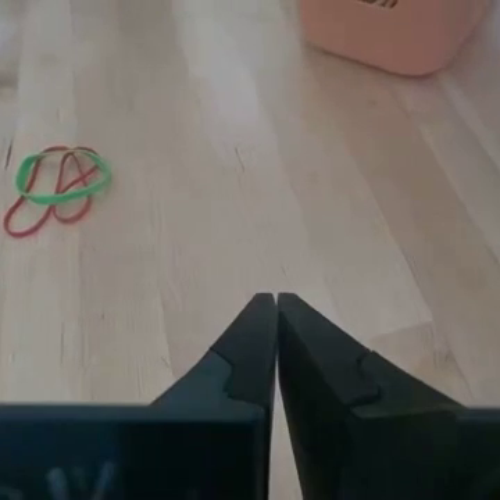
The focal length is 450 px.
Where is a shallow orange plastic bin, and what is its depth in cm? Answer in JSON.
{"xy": [402, 35], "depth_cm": 30.5}
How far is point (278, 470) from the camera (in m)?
0.206
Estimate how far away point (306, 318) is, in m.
0.092
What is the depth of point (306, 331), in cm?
8.6
